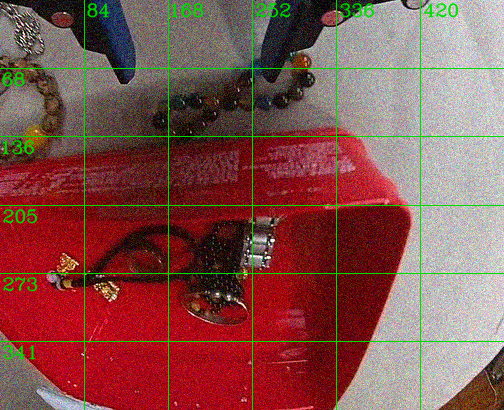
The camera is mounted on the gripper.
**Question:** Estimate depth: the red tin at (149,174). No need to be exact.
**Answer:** 0.12m

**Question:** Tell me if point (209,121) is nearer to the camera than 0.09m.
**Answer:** no

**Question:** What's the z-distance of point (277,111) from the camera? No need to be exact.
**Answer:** 0.14m

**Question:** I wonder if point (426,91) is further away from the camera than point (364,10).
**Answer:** yes

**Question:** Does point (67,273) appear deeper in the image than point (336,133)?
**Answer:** yes

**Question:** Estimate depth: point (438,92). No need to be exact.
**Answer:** 0.13m

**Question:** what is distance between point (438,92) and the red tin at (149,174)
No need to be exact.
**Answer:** 0.15m

